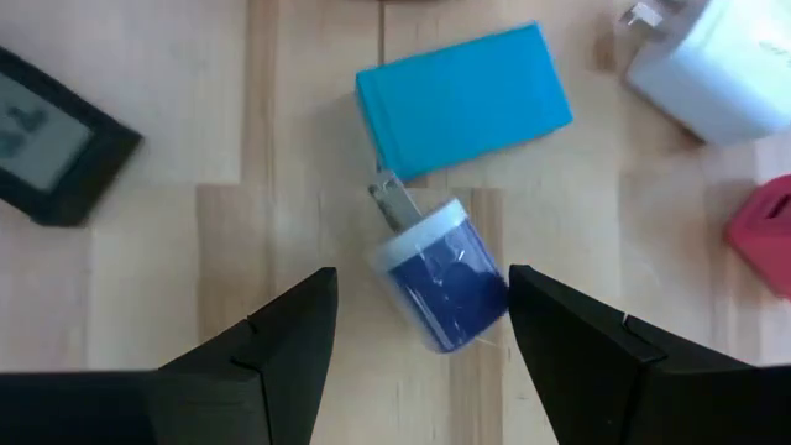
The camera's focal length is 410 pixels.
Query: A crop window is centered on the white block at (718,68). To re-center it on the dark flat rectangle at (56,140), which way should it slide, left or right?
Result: left
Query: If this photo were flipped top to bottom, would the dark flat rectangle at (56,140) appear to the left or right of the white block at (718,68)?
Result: left
